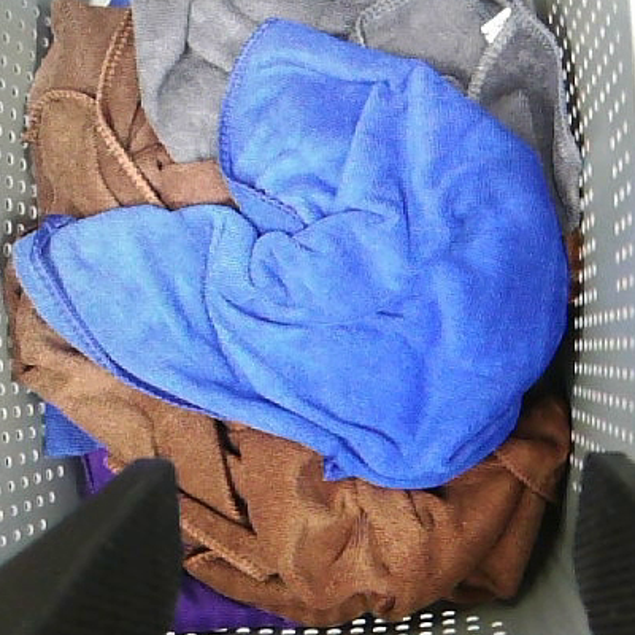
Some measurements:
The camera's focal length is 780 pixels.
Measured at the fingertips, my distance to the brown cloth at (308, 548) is 22cm.
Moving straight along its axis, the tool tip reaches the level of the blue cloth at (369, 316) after 21cm.
